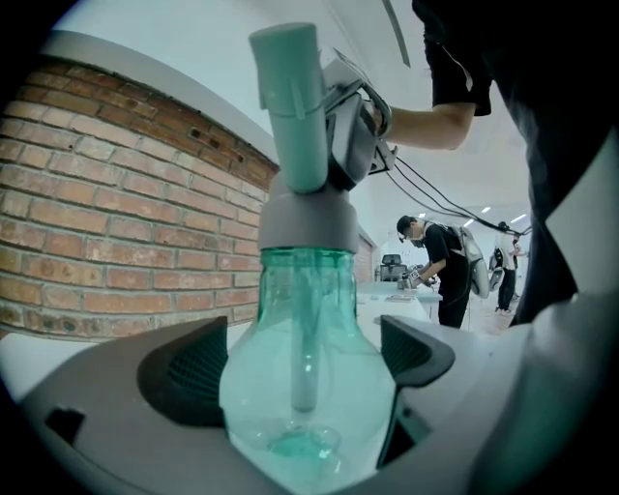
Q: For this image, is the grey collar located at [310, 218] less than 5 centimetres away from the camera?
A: no
Q: Identify the one closer to the camera: the spot at [363, 276] or the spot at [253, 197].
A: The spot at [253, 197] is closer to the camera.
Q: How far into the scene is the spot at [225, 168], counting from the camera?
A: Depth: 44.8 centimetres.
Q: how far away is the spot at [303, 240] from the camera in this shot
A: It's roughly 7.2 centimetres from the lens.
Q: Can you tell how far the spot at [377, 272] is from the camera?
A: That's 242.8 centimetres.
Q: distance camera the spot at [214, 176]
A: 41.3 centimetres.
Q: Give an estimate of the distance between the grey collar located at [310, 218] and the spot at [214, 176].
A: I get 50.9 centimetres.
